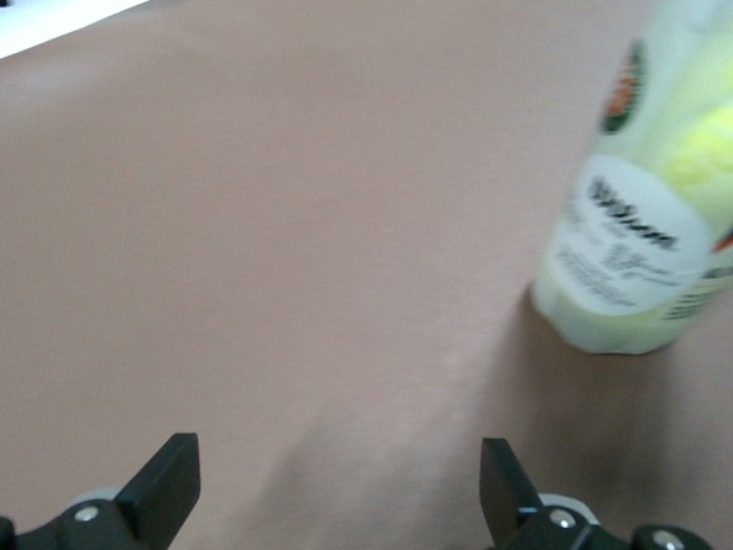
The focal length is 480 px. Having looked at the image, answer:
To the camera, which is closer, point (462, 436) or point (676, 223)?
point (676, 223)

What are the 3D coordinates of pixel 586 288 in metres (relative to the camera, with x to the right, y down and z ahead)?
(0.094, 0.006, 0.202)

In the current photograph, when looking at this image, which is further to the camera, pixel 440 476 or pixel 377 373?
pixel 377 373

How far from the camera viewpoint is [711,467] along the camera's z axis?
7.76 inches

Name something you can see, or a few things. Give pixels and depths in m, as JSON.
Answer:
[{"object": "can", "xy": [654, 220], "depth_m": 0.163}]

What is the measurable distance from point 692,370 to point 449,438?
0.125 m

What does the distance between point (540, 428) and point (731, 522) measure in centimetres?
7.7

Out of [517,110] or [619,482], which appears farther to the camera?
[517,110]

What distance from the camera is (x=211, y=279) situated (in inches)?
10.07

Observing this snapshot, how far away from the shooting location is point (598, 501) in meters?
0.188

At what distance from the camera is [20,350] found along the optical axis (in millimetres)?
228

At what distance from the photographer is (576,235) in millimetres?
196

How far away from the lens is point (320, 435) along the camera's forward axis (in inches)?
8.04

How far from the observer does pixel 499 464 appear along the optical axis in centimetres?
13.0

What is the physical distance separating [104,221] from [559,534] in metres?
0.279

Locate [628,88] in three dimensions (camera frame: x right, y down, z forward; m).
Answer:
(0.086, -0.061, 0.156)

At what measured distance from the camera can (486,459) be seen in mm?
141

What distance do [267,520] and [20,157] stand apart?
0.944 ft
